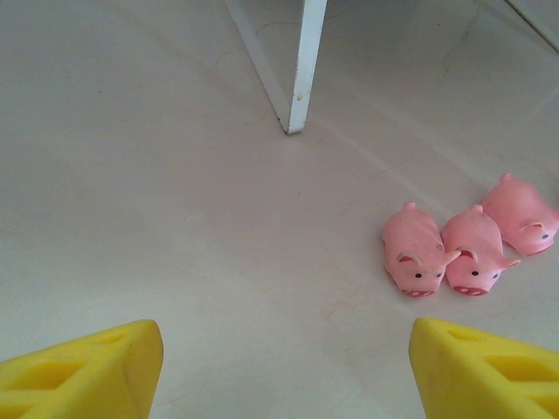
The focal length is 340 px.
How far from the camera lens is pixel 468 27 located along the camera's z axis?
12.66 inches

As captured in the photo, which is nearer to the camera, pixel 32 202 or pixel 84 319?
pixel 84 319

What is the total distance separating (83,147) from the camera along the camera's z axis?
0.709ft

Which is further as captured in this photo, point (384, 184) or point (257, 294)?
point (384, 184)

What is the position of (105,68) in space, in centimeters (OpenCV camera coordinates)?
(-12.8, -10.3, 25.0)

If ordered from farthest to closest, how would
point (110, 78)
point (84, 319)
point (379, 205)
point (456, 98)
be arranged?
point (456, 98) > point (110, 78) > point (379, 205) > point (84, 319)

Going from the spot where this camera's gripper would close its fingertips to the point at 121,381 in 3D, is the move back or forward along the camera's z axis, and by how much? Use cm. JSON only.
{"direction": "back", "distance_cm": 2.0}

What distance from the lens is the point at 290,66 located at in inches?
10.65

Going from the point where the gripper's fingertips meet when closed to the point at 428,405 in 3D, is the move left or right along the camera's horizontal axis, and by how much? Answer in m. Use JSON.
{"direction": "right", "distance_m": 0.035}

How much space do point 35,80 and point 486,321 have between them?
328 millimetres

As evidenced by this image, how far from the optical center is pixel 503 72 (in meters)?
0.295

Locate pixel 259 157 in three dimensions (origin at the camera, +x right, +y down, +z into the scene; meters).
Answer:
(-0.013, -0.034, 0.226)

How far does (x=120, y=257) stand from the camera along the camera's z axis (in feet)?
0.609

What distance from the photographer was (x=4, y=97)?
228 mm

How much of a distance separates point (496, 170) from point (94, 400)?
0.266m

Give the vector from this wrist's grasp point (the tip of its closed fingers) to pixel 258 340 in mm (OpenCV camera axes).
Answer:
(-13, 31, 79)

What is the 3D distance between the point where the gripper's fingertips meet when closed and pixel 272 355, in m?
0.085

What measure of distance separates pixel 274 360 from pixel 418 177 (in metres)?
0.150

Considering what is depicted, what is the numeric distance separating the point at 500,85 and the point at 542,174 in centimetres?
8.9

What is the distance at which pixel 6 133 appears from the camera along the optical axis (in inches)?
8.48

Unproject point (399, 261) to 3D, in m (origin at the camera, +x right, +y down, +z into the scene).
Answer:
(0.062, 0.027, 0.178)

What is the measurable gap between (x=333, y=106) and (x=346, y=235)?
0.105 metres

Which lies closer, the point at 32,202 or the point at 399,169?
the point at 32,202

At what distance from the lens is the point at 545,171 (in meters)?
0.245

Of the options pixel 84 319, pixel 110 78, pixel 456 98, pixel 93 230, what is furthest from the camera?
pixel 456 98

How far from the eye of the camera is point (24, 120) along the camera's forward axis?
221 millimetres

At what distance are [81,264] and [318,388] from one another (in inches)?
5.41
